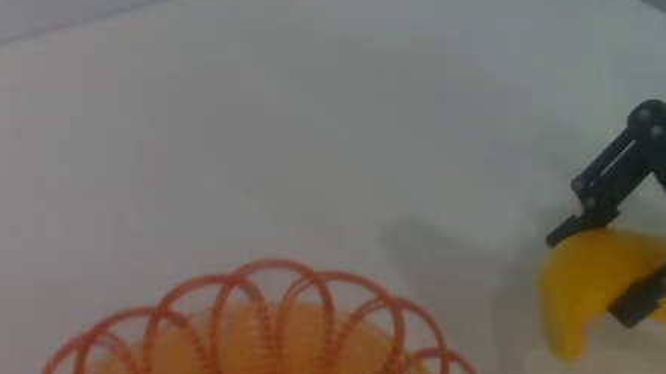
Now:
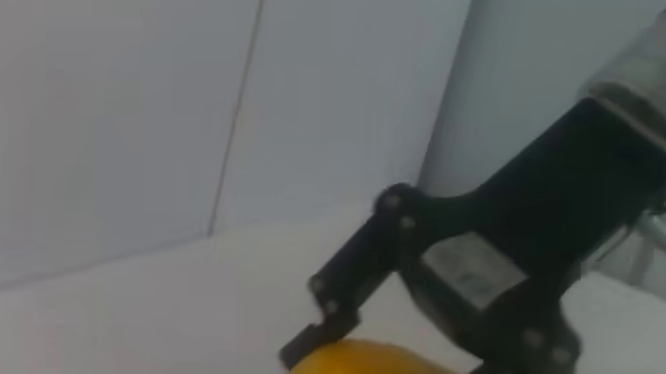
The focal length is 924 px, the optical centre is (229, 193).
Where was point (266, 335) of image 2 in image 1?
[297, 110]
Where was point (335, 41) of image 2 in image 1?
out of view
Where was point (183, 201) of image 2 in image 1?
out of view
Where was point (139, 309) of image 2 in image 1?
[157, 77]
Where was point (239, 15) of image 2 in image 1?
out of view
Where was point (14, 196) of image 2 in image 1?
out of view
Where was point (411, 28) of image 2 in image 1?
out of view
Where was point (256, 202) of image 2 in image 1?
out of view
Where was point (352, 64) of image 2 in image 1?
out of view
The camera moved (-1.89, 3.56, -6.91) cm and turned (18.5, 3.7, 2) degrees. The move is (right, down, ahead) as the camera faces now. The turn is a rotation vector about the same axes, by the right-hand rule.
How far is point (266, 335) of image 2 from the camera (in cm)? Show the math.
Match in image 1: (297, 110)
Lens distortion: small
Corrected for the turn = (297, 110) rotated by (-18.5, -3.7, -2) degrees = (240, 411)
Shift in y = 411 - 335 = 76 px
Pixels from centre = 411 - 193 = 218 px
Depth = (focal length * move down - pixels from centre * move ahead) / shift = (924 * 3.56 - 218 * (-6.91)) / 76 = (3289.44 - (-1506.38)) / 76 = 4795.82 / 76 = 63.1 cm
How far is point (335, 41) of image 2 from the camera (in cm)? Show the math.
Match in image 1: out of view, so can't triangulate
Depth by eye ~ 80.7 cm
